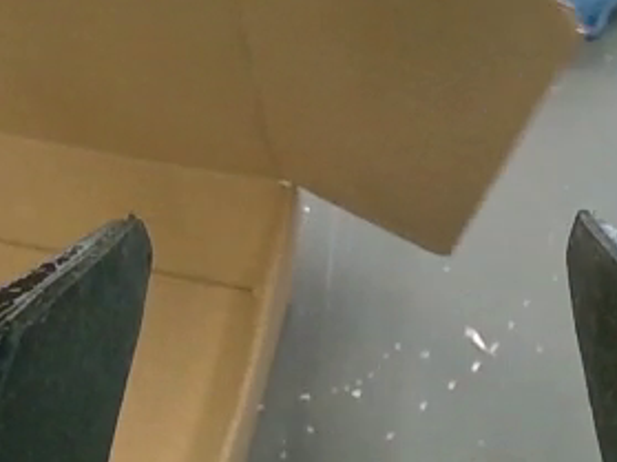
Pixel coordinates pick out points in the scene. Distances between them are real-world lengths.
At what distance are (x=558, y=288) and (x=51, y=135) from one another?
0.191 meters

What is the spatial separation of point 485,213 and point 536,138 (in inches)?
1.99

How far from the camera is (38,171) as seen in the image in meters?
0.288

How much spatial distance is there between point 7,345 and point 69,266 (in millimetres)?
26

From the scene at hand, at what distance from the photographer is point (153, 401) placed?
0.293 metres

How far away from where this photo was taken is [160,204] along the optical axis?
0.286m

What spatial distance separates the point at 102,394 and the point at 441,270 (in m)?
0.217

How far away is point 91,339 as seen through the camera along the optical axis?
0.123 metres

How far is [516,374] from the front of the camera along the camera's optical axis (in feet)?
1.011

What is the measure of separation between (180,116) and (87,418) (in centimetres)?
12.2

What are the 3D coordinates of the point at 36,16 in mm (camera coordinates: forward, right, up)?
(199, -62, 49)

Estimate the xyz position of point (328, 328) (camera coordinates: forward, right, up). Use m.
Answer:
(0.315, 0.008, -0.034)

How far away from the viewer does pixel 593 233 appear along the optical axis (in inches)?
5.32

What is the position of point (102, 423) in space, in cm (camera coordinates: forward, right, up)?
(13.0, -2.9, -2.7)

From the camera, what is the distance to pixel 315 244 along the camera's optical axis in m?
0.336

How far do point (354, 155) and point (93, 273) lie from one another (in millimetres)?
106

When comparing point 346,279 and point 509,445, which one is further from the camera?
point 346,279

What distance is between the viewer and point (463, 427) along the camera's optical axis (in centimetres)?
29.6

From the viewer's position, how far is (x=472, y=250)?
0.337 metres
